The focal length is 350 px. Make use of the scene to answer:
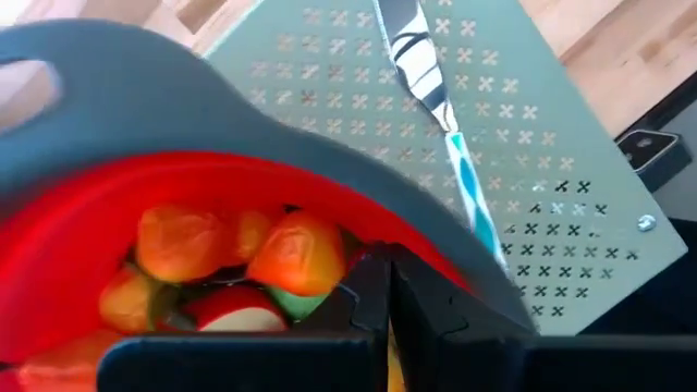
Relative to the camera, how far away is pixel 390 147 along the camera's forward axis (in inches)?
6.61

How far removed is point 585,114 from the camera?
0.551ft

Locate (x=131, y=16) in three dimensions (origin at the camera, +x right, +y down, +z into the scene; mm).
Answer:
(-176, -146, 280)

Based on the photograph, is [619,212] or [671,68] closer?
[619,212]

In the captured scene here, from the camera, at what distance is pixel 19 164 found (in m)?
0.08

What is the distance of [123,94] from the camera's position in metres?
0.08

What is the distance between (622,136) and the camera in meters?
0.32

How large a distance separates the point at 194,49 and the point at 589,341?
0.33 meters

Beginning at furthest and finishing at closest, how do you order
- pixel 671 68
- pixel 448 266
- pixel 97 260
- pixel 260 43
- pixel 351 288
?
pixel 671 68, pixel 260 43, pixel 97 260, pixel 448 266, pixel 351 288

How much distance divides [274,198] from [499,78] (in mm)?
115

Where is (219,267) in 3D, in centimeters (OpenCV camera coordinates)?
(-5.1, 2.7, 13.7)

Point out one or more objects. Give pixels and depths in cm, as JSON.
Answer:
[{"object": "slim knife", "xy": [418, 65], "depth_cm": 15.9}, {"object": "grey-green perforated board", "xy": [545, 163], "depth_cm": 17.2}]

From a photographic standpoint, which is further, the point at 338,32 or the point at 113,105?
the point at 338,32

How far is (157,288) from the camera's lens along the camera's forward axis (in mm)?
139

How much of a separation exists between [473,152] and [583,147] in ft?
0.18

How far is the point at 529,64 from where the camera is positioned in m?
0.16

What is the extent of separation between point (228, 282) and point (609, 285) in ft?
0.64

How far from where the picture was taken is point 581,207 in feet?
0.58
